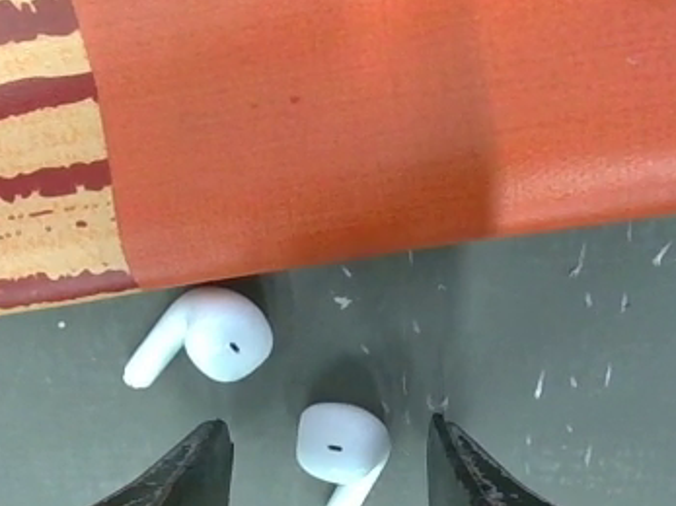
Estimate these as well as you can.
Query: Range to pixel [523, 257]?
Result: 13.5 centimeters
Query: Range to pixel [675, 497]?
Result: 15.2 centimeters
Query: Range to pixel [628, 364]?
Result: 14.1 centimeters
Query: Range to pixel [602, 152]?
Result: 11.6 centimeters
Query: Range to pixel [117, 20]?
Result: 12.1 centimeters
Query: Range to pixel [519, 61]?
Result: 11.6 centimeters
